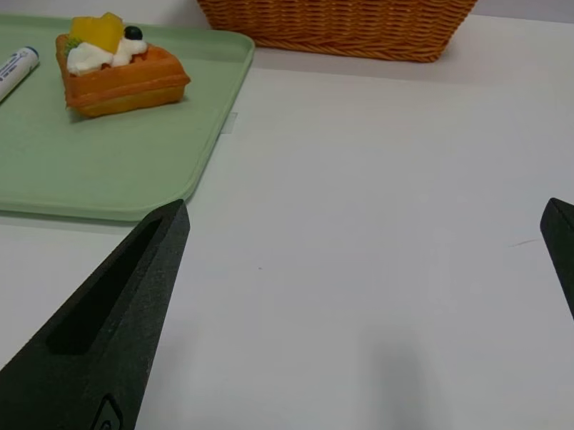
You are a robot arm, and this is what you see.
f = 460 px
### Give me the range from the camera to point (281, 412). (in cm) Round it.
19 cm.

### point (378, 408) further from lens than point (147, 261)
Yes.

### Taking point (552, 385) as the reference, how far behind it is point (457, 220) in depth? (in cm) Round it.
8 cm.

### Measure point (281, 412) to point (51, 264), straight line. (in cm) Round it.
14 cm.

### is point (51, 264) nearer to camera compared to point (183, 160)
Yes.

### What is the true 3D distance from point (457, 220) to point (552, 385)? (in cm) Round it.
11 cm.

### How far is point (183, 160) located from point (378, 408)? (in cm) Round it.
20 cm.

